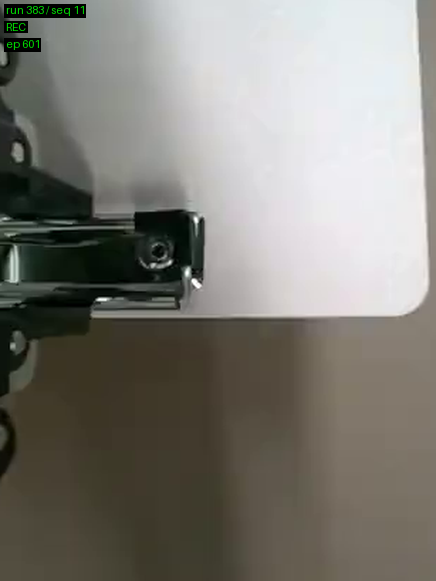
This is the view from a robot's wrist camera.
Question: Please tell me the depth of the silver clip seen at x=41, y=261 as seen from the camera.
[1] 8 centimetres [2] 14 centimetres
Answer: 2

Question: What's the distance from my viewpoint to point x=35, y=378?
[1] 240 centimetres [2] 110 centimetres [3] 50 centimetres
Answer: 3

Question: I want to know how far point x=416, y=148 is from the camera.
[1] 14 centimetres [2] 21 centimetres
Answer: 1

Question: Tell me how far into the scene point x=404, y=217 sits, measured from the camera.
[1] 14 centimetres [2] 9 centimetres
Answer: 1

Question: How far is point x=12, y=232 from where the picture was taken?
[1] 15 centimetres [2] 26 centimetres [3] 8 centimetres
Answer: 1

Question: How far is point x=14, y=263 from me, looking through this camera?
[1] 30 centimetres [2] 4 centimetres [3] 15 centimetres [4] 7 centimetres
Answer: 3

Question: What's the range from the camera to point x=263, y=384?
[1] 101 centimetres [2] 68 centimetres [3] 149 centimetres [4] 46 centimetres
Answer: 4

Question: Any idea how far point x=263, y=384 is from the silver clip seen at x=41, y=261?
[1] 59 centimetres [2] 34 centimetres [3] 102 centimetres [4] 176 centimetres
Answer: 2

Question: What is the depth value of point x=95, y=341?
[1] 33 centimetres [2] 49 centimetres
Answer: 2

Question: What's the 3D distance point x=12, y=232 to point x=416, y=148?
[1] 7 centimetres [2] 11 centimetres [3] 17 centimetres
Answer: 2

